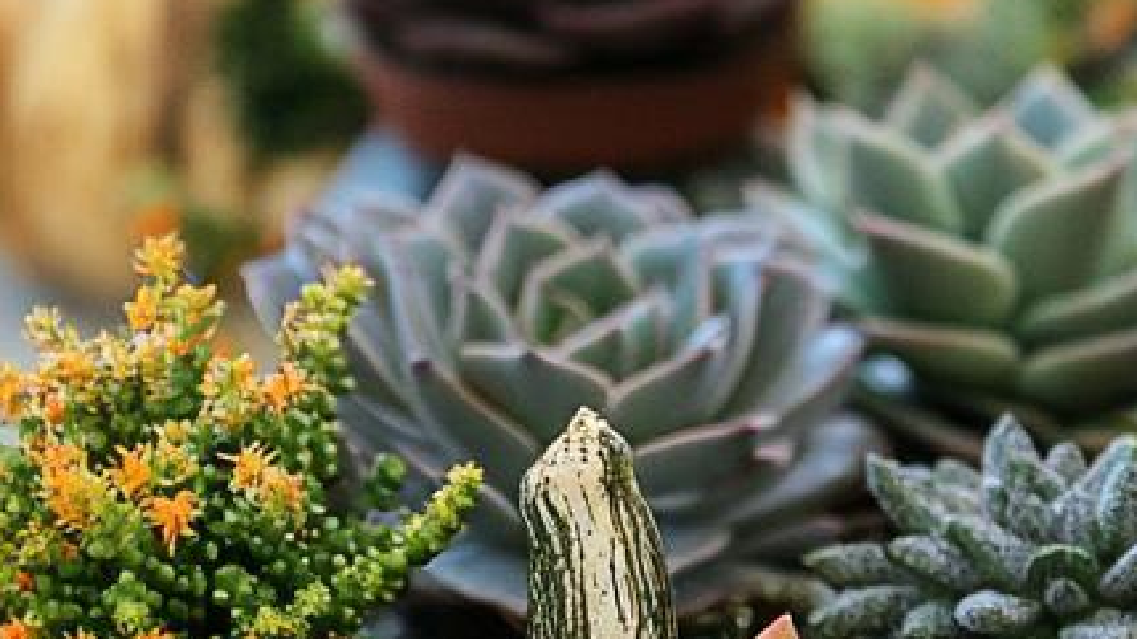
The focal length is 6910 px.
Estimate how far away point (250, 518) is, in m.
0.791
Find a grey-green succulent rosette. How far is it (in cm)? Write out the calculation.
Pixel: (600, 346)
Opposite edges: (282, 253), (857, 452)
Size in the image = sqrt((857 - 282)^2 + (452 - 253)^2) = 608 px
Actual size: about 7.4 cm
Distance = focal length * actual size / size in the image = 6910 * 7.4 / 608 = 84.1 cm
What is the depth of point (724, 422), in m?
0.834
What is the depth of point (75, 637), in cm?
78.2
